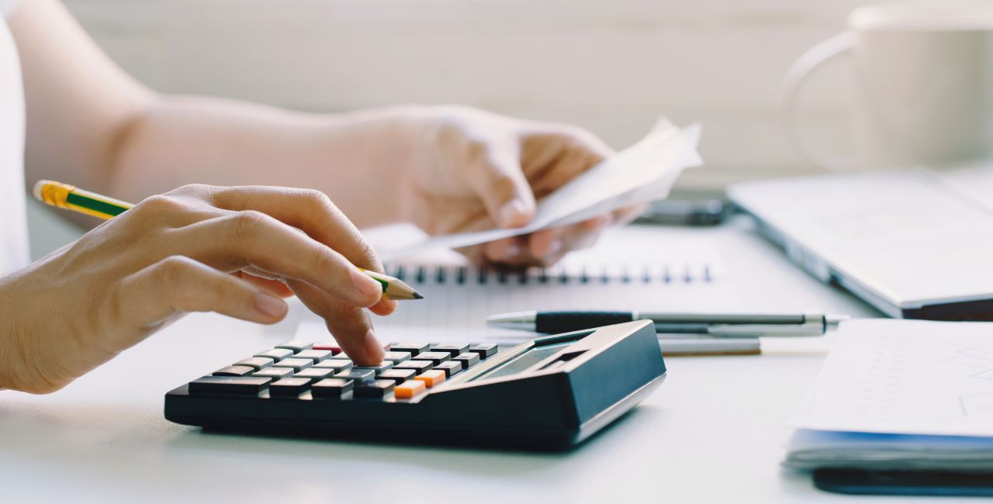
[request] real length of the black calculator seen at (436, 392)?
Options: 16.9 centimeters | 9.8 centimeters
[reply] 16.9 centimeters
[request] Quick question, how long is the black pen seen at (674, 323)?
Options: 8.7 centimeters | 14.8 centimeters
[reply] 14.8 centimeters
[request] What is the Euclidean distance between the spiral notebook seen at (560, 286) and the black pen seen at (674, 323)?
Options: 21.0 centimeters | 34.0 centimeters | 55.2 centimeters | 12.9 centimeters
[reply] 12.9 centimeters
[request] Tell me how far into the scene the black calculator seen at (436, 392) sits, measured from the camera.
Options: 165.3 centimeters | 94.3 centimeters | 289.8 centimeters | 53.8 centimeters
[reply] 53.8 centimeters
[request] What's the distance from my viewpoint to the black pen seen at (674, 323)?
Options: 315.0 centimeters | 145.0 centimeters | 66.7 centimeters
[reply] 66.7 centimeters
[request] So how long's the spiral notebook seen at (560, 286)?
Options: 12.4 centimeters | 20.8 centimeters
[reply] 20.8 centimeters
